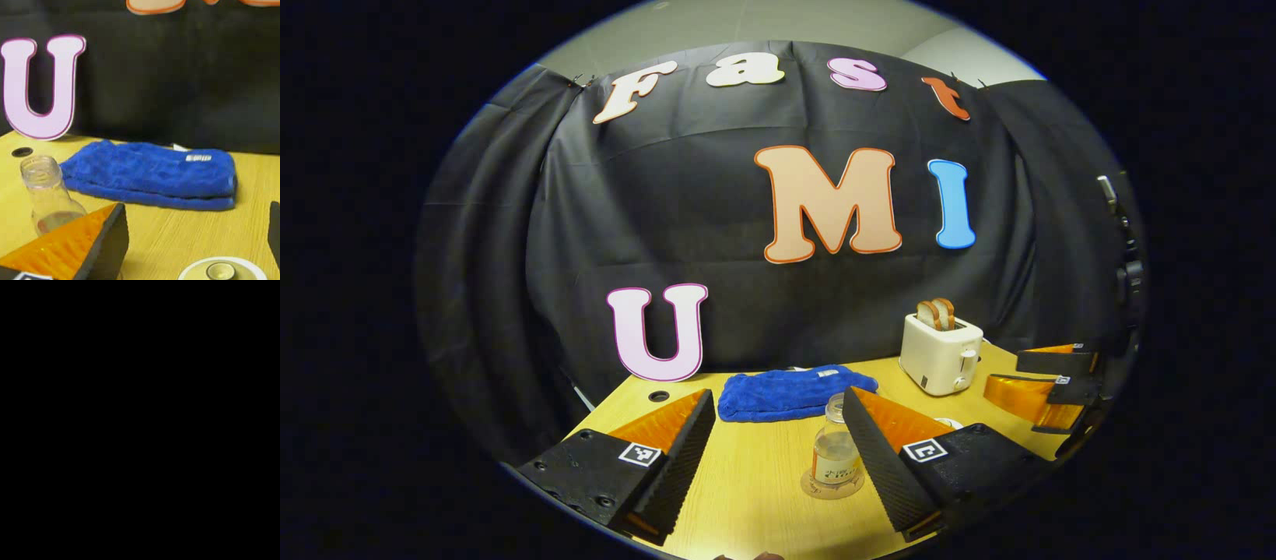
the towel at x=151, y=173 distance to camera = 536 mm
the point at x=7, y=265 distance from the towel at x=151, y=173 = 443 mm
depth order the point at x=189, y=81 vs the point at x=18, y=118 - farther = The point at x=18, y=118
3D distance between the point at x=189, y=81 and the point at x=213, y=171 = 232 mm
